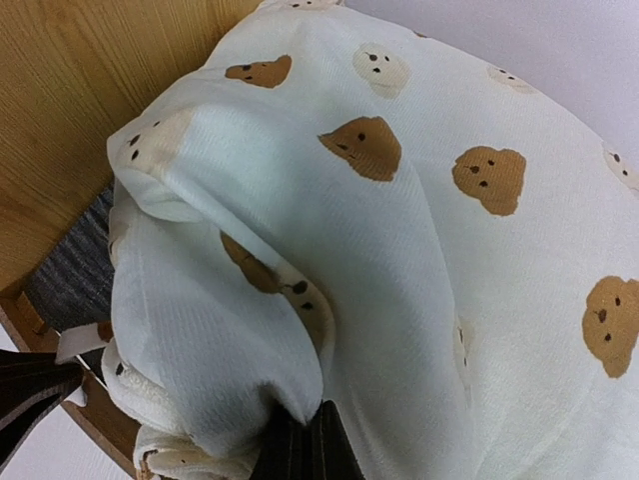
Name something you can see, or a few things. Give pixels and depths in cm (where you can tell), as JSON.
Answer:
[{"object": "headboard", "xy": [121, 70], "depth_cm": 16.8}, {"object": "cushion", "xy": [301, 301]}]

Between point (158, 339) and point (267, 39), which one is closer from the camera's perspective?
point (158, 339)

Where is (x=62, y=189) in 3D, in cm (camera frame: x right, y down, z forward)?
(-16.9, -3.5, 18.8)

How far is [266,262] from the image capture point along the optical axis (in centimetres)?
11.1

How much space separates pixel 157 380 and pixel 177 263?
0.107 ft

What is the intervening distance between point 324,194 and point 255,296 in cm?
4.8

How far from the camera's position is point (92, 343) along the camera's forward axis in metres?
0.130

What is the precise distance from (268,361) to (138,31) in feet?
0.624

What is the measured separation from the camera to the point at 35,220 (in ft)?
0.591

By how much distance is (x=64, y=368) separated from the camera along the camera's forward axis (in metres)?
0.117

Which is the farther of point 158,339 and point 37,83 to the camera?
point 37,83

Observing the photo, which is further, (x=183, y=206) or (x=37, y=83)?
(x=37, y=83)

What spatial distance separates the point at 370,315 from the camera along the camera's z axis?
4.36 inches

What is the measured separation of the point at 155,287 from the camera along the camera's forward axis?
0.083 metres

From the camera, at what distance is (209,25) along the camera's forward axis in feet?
0.652

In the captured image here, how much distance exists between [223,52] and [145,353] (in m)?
0.183

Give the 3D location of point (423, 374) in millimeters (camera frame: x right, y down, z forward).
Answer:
(35, 42, 99)

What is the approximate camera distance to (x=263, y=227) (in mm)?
117
